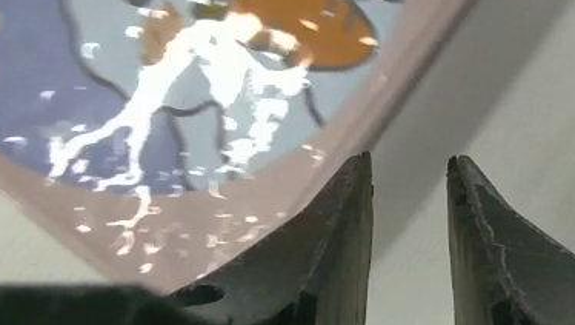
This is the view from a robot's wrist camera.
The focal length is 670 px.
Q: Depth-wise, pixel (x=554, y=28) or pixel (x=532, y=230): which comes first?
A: pixel (x=532, y=230)
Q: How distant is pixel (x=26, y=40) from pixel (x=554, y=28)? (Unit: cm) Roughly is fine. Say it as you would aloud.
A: eighteen centimetres
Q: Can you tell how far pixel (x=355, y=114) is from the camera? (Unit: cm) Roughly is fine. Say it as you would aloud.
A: nineteen centimetres
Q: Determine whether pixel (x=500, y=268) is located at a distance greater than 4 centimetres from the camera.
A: yes
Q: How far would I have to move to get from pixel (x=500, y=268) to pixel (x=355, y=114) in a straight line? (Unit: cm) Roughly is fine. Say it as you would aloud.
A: eleven centimetres
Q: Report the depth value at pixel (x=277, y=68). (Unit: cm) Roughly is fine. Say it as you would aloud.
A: twenty centimetres
